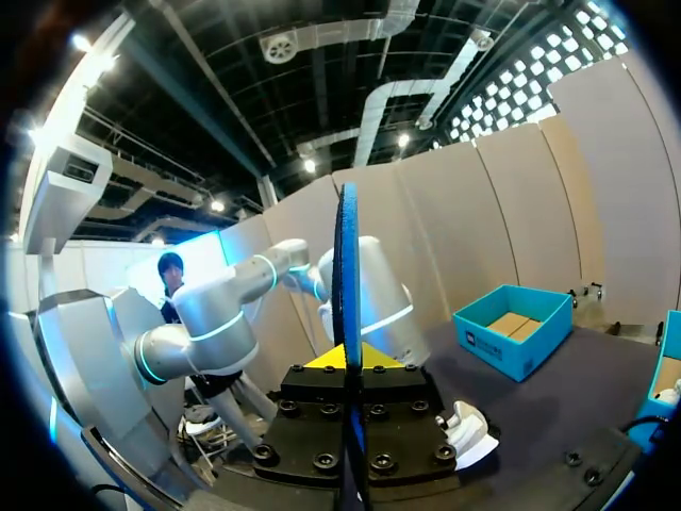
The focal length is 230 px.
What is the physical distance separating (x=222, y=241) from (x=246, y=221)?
318mm

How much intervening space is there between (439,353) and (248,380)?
1.28 metres

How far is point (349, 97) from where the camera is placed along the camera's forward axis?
4261 mm

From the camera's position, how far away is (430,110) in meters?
4.72

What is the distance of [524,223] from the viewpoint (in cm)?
163.5

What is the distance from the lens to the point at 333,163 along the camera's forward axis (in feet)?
20.76

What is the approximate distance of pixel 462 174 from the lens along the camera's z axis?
177.4 cm

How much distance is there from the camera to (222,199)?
554.2cm

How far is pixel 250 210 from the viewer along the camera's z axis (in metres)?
6.43

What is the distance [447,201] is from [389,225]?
0.58 meters

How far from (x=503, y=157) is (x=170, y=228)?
722.5 cm

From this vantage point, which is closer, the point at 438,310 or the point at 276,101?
the point at 438,310

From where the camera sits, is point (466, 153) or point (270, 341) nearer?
point (466, 153)

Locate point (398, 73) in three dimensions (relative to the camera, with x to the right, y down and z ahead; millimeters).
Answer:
(919, -4019, 3481)

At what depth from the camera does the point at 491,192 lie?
1.74 m

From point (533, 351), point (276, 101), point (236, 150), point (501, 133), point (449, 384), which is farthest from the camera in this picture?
point (236, 150)

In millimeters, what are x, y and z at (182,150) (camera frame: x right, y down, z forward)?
(-4105, -2639, 3635)

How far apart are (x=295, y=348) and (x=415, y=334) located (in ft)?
6.84

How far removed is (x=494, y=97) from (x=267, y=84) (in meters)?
5.11

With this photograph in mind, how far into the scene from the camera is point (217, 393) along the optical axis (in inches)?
39.82

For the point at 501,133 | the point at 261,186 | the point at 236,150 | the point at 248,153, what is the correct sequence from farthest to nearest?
the point at 261,186, the point at 248,153, the point at 236,150, the point at 501,133

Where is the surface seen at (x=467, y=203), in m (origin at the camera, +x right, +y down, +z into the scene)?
(1.017, -0.527, 1.809)

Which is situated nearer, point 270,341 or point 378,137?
point 270,341
